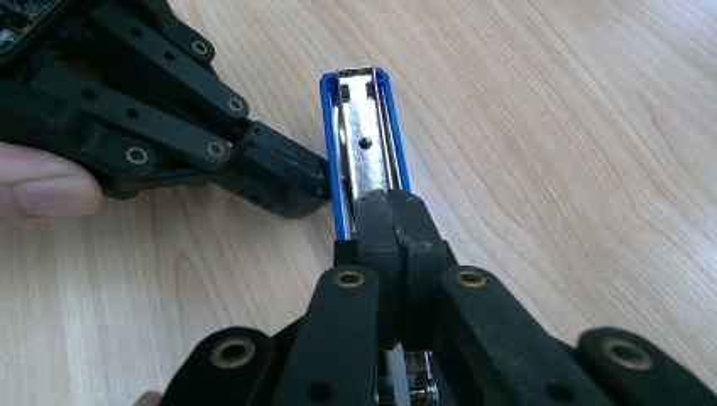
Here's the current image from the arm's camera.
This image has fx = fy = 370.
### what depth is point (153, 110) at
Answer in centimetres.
10.1 cm or so.

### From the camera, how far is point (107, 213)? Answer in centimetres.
I'd say 15.4 cm.

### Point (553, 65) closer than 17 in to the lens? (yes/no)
Yes.

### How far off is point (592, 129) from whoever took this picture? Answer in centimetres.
17.1 cm from the camera.

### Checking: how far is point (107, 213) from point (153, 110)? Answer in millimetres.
The distance is about 78 mm.

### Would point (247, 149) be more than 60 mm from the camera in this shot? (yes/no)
Yes.

